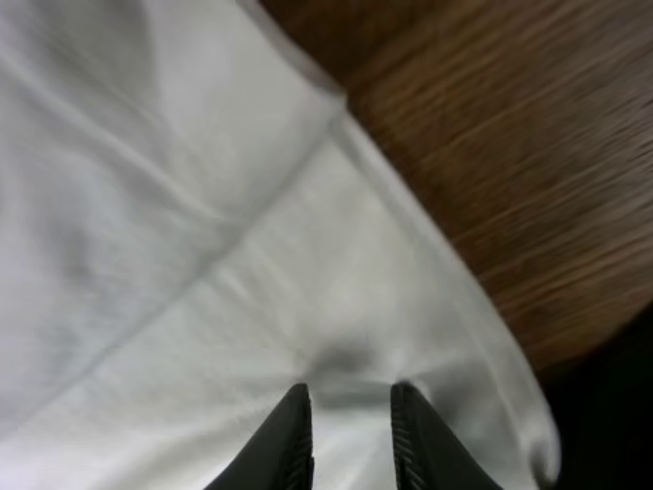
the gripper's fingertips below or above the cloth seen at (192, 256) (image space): Below.
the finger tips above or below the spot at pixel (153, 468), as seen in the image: Above.
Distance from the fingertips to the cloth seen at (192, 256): 1.9in.
